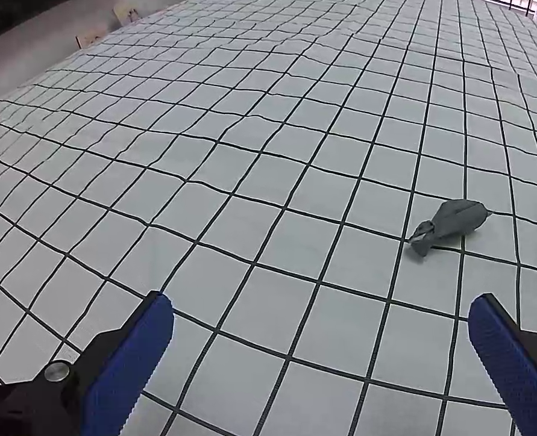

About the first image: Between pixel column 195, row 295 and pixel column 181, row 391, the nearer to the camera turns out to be pixel column 181, row 391.
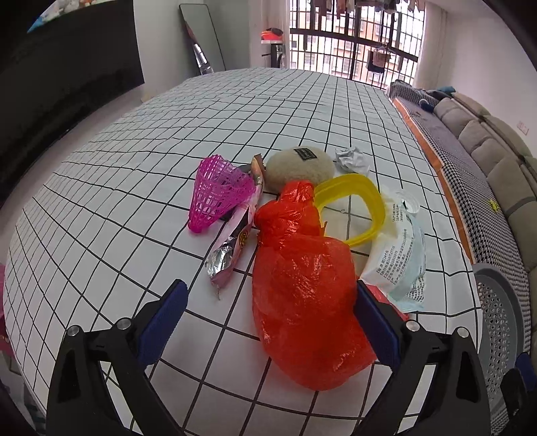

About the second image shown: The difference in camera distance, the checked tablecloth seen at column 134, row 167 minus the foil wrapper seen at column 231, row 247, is 11.9 cm.
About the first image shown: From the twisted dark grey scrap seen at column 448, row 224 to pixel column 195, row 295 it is 15.2 cm.
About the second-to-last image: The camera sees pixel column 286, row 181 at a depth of 25.9 cm.
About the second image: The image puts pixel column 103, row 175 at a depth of 26.4 cm.
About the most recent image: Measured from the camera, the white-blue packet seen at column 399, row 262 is 12.1 cm away.
